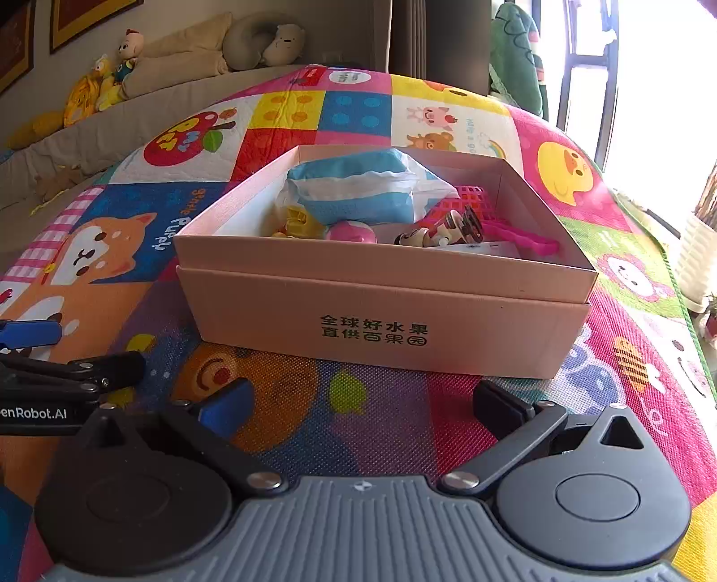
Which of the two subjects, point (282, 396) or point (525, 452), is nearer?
point (525, 452)

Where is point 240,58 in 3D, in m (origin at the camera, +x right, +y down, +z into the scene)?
(-0.445, -0.892, 0.915)

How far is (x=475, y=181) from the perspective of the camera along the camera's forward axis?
28.3 centimetres

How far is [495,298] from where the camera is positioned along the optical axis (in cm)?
13.1

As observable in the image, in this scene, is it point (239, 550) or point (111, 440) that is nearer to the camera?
point (239, 550)

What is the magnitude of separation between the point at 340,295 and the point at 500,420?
8.2cm

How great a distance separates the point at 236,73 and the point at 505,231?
1.19 m

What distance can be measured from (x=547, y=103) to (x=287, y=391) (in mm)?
1581

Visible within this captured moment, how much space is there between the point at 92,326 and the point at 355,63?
1.28 m

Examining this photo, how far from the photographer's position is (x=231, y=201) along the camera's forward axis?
18.7 cm

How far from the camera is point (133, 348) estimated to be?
175 millimetres

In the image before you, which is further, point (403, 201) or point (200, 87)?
point (200, 87)

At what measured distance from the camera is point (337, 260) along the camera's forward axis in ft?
0.44

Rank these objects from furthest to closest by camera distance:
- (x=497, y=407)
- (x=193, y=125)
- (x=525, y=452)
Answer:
(x=193, y=125) > (x=497, y=407) > (x=525, y=452)

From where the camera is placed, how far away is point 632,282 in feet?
0.97

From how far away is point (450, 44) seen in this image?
2.487 ft

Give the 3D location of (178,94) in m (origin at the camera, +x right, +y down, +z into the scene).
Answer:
(-0.685, -0.775, 0.917)

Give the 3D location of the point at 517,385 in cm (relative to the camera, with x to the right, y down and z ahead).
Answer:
(8.0, 4.2, 15.6)

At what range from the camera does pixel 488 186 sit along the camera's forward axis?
0.28m

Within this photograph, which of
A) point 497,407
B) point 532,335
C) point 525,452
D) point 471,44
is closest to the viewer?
point 525,452

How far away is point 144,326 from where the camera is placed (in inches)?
7.51

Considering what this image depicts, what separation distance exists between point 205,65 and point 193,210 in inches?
40.63

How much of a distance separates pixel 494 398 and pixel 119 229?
0.40 m
